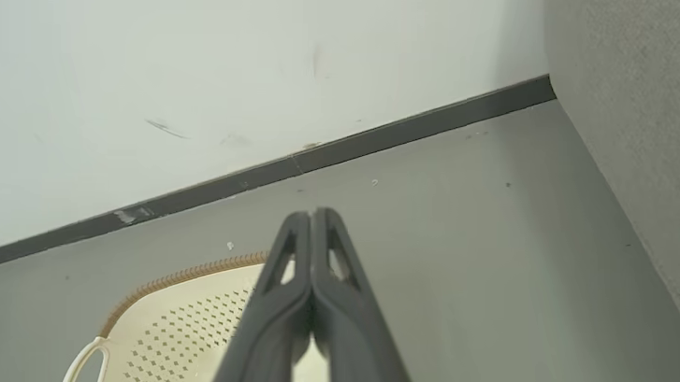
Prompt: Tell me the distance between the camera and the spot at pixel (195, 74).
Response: 57 cm

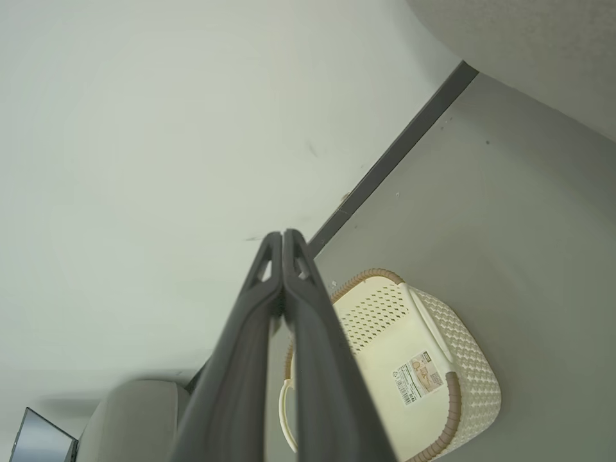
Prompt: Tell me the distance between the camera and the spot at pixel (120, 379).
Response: 102 cm

